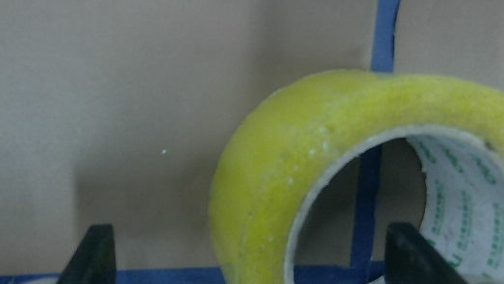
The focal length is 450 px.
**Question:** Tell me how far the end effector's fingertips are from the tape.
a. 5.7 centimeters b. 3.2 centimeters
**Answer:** a. 5.7 centimeters

